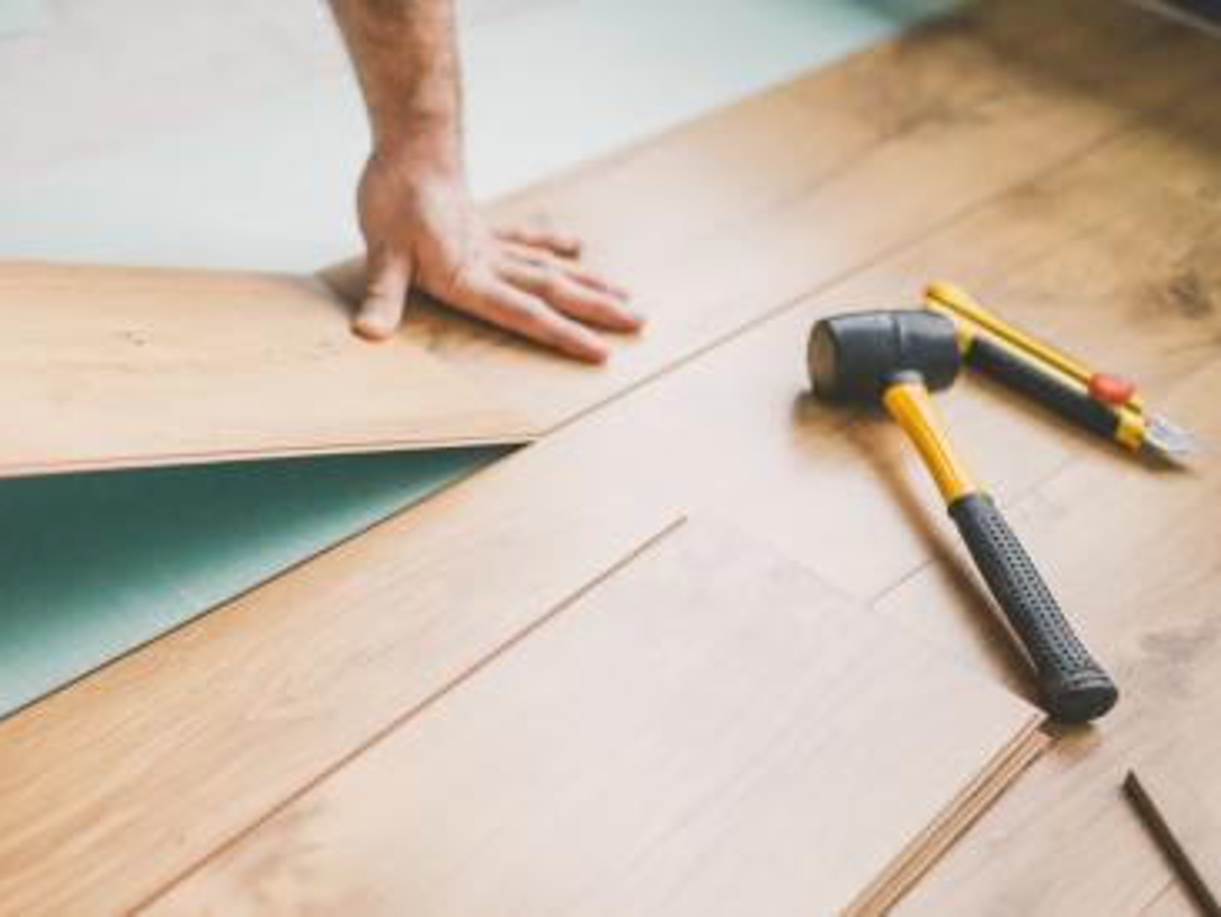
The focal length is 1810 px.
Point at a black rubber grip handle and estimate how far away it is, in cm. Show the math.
Position in the image: (1032, 615)
Edge pixels: (965, 495), (1092, 718)
Apparent size = sqrt((1092 - 965)^2 + (718 - 495)^2) = 257 px
Actual size ≈ 13.1 cm
Distance = focal length * actual size / apparent size = 1810 * 13.1 / 257 = 92.3 cm
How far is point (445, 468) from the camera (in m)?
1.021
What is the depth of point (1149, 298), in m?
1.205
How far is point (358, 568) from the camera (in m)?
0.956
